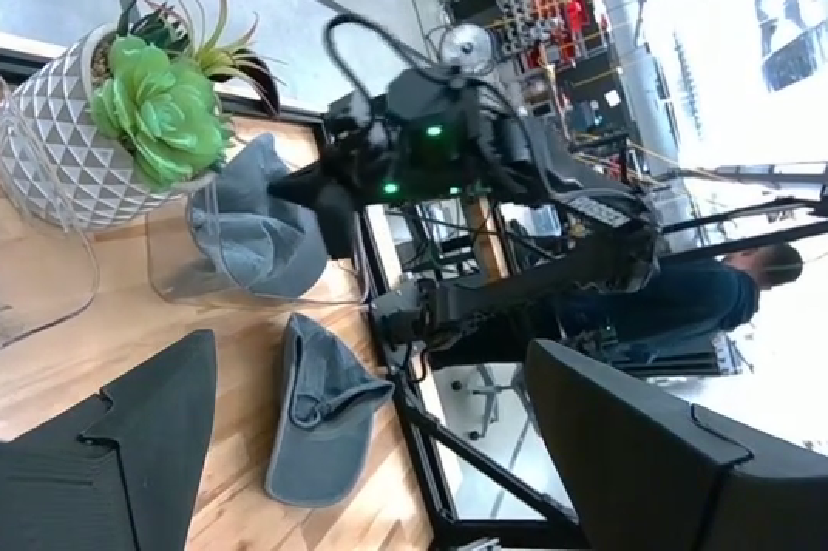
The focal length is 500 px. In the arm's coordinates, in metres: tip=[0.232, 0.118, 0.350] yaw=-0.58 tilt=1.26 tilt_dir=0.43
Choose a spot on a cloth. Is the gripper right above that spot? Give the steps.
Cloth: at (255, 235)
Spot straight below the gripper: left of the picture
Gap right in the picture: about 0.194 m
Gap up in the picture: about 0.270 m
Picture right, in the arm's axes = (cos(yaw), sin(yaw)) = (cos(-0.58), sin(-0.58)) = (0.836, -0.548)
Picture up, in the arm's axes = (-sin(yaw), cos(yaw)) = (0.548, 0.836)
Move = gap right * picture right + gap up * picture up = 0.194 * (0.836, -0.548) + 0.270 * (0.548, 0.836) = (0.310, 0.119) m
Target = tip + move = (0.232, 0.118) + (0.310, 0.119) = (0.542, 0.237) m
Distance to move = sqrt(0.310^2 + 0.119^2) = 0.332 m
Lined up (within 0.02 m)? 0.332 >= 0.02, so no
